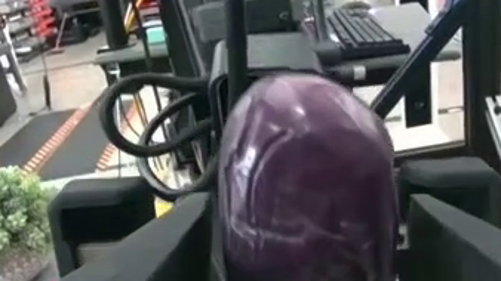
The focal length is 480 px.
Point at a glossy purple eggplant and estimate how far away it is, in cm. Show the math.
Location: (309, 204)
Edge pixels: (221, 232), (396, 232)
Size in the image = 396 − 221 = 175 px
Actual size ≈ 3.3 cm
Distance from the camera = focal length × actual size ÷ size in the image = 480 × 3.3 ÷ 175 = 9.1 cm
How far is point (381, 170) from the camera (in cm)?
8.6
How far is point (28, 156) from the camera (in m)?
3.12
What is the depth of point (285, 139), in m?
0.08
